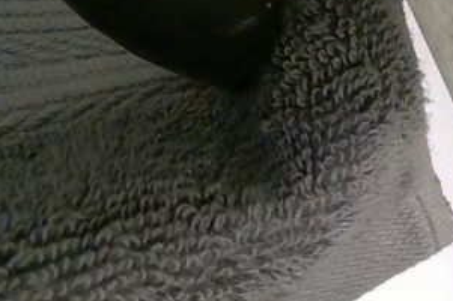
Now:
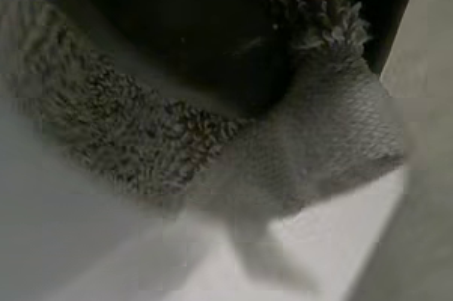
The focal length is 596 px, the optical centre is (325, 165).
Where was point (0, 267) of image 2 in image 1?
out of view
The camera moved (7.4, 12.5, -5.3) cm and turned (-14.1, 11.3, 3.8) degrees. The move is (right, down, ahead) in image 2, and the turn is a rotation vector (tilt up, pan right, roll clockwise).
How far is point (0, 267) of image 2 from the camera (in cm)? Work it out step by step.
Match in image 1: out of view, so can't triangulate
Depth ≈ 21.6 cm
